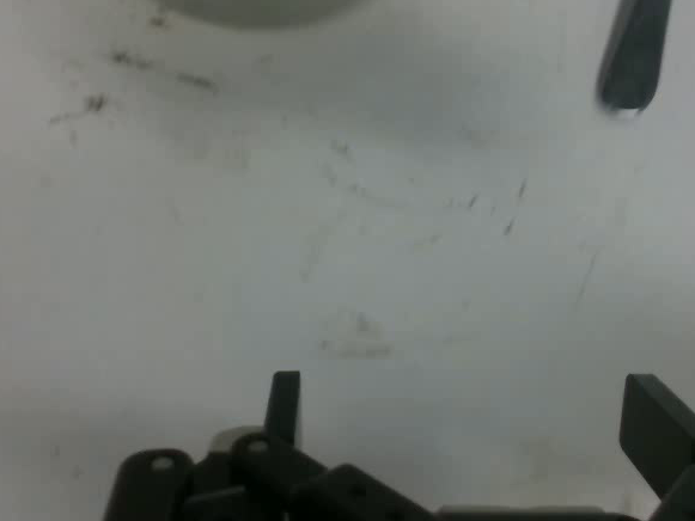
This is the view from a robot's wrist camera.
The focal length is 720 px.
Q: From where this photo was taken, how far away is the surface at (x=355, y=56)?
A: From the lens, the surface at (x=355, y=56) is about 29 centimeters away.
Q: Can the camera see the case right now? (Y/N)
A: N
Q: Locate the table with one point.
A: (x=349, y=216)
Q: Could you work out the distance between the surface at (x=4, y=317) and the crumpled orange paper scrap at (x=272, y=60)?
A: I don't see any crumpled orange paper scrap in this image.
